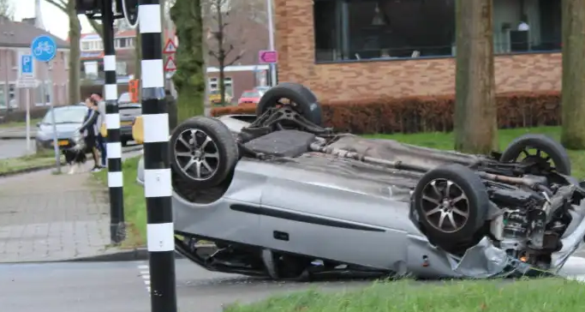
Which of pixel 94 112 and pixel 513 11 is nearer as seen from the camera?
pixel 94 112

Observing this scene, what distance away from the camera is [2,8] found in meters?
74.7

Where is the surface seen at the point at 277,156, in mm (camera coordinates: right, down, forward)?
(-141, 4, 11579)

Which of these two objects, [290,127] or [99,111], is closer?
[290,127]

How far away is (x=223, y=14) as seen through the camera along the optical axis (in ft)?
230

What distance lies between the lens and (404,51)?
125 feet

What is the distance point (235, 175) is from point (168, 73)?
3145cm

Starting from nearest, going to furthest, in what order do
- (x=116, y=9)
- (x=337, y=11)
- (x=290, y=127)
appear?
(x=290, y=127) → (x=116, y=9) → (x=337, y=11)

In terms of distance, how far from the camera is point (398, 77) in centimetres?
3738

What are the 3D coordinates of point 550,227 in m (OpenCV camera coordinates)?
(2.28, 0.63, 10.97)

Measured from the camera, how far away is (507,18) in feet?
127

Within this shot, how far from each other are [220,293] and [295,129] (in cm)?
201

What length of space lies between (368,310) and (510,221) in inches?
126

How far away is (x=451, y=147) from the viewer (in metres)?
28.0

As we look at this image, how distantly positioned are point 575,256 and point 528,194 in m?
2.47

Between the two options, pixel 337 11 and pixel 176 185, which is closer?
pixel 176 185

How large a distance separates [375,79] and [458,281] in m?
27.7

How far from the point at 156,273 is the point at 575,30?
64.2 ft

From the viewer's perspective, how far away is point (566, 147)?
25951mm

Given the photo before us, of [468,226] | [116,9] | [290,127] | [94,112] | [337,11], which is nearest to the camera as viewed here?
[468,226]

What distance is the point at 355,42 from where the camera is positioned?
1504 inches

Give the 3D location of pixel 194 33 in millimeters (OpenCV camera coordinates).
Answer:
(-2077, -2603, 26985)

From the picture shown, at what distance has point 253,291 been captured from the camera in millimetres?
11394
